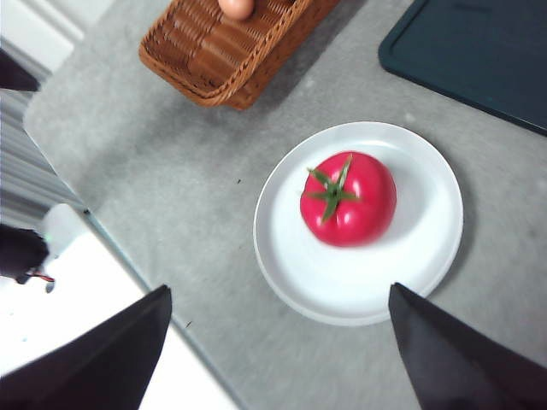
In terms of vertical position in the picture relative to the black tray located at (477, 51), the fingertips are further down.
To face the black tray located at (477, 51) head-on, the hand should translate 18.3 cm to the right and 7.4 cm up.
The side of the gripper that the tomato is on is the right.
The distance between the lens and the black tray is 36.1 cm.
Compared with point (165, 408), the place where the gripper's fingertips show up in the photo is higher.
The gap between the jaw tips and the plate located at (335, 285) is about 22.5 cm.
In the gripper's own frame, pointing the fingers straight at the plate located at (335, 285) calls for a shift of 4.8 cm to the right and 11.8 cm down.
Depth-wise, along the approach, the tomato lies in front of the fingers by 17.3 cm.
